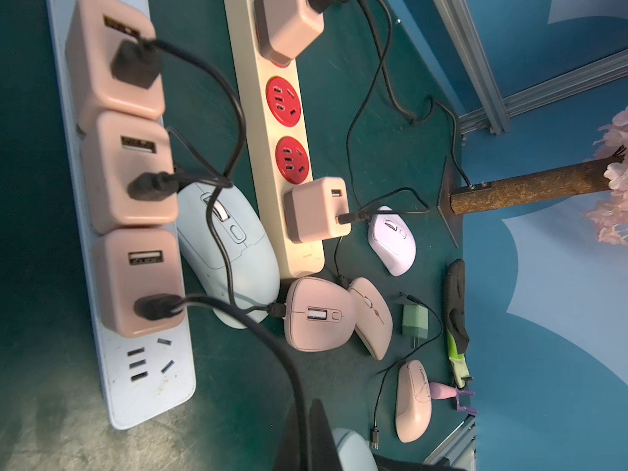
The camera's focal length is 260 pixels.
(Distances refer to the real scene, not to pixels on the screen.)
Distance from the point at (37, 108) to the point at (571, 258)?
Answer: Best guess: 81.5 centimetres.
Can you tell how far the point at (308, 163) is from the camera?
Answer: It's 23.4 centimetres away.
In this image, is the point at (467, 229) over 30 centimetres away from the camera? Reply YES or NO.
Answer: YES
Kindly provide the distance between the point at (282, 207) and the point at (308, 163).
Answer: approx 4.8 centimetres
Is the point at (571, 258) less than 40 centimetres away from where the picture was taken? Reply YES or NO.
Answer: NO
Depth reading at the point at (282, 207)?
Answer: Roughly 21.1 centimetres.
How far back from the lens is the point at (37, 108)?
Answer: Approximately 13.6 centimetres.
